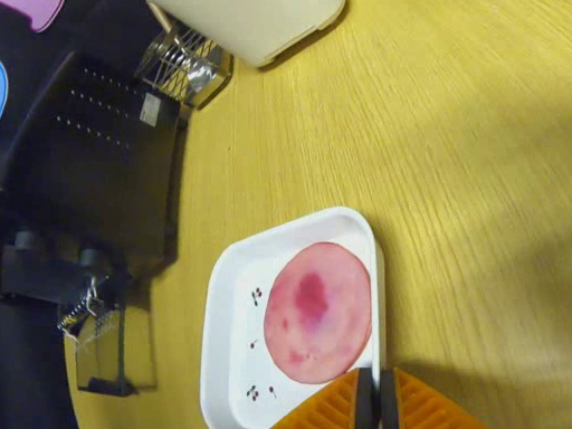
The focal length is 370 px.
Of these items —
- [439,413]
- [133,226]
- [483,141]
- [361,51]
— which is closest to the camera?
[439,413]

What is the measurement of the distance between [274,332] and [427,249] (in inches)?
4.19

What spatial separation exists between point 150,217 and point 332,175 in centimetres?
20.1

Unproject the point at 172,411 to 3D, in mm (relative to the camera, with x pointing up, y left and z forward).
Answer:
(-221, 130, 309)

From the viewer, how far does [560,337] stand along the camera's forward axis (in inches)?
4.51

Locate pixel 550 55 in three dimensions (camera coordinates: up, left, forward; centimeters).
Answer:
(11.1, -14.4, 15.2)

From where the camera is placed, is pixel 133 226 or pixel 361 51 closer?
pixel 361 51

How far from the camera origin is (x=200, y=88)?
41.6cm

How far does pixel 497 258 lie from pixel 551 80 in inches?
4.69

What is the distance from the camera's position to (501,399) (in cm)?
12.4

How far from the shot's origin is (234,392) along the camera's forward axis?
229mm

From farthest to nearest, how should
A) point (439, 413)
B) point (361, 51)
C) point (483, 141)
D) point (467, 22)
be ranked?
1. point (361, 51)
2. point (467, 22)
3. point (483, 141)
4. point (439, 413)

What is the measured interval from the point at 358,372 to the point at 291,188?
6.41 inches

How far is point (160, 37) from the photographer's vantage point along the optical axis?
1.357 feet

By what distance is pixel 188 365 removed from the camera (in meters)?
0.303

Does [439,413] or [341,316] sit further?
[341,316]

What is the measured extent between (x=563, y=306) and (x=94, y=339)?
24.93 inches

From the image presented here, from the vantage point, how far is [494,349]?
135 millimetres

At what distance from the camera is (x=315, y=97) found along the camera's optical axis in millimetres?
284

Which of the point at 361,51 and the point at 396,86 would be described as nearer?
the point at 396,86

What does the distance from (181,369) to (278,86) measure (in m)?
0.316

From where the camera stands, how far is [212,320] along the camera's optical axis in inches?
9.80

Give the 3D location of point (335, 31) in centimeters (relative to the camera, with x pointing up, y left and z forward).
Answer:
(19.6, -3.5, 30.2)
